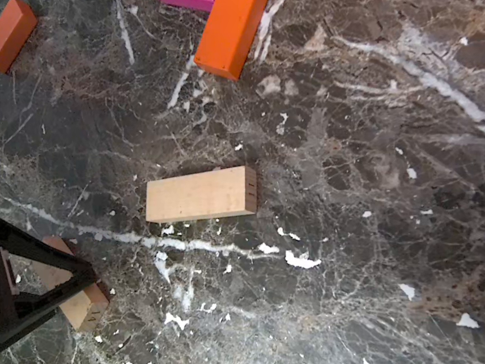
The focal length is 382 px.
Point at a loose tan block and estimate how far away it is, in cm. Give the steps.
Location: (201, 195)
Opposite edges: (199, 172), (204, 218)
Span in pixels = √((204 - 199)² + (218 - 172)²) = 46 px
Real span ≈ 2.7 cm
Distance = focal length × real span / span in pixels = 382 × 2.7 / 46 = 22.4 cm
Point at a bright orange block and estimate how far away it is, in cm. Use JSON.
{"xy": [234, 19], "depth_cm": 23.5}
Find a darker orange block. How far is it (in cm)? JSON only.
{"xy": [8, 34], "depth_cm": 35.1}
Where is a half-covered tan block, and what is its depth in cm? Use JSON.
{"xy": [86, 313], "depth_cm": 26.5}
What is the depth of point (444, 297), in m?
0.180
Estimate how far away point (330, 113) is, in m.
0.216
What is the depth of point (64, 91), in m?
0.327
